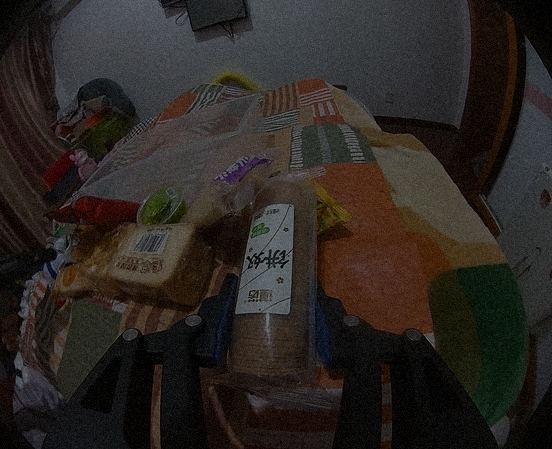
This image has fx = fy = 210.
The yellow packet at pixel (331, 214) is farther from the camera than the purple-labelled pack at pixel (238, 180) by 2.4cm.
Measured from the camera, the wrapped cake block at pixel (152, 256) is 14.0cm away.
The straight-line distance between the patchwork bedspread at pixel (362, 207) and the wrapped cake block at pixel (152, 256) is 17.7cm.
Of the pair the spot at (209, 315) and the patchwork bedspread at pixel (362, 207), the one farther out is the patchwork bedspread at pixel (362, 207).
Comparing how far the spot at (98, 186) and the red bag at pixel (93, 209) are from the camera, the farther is the spot at (98, 186).
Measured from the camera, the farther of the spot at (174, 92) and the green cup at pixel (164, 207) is the spot at (174, 92).
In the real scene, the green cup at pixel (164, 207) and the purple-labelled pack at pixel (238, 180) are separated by 10.4cm, point to point.
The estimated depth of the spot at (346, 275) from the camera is 13.1cm.
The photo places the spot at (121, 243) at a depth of 15.9cm.
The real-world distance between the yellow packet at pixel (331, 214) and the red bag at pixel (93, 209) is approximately 20.3cm.
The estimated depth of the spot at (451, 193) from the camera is 16.6cm.
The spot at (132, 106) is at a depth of 129.5cm.
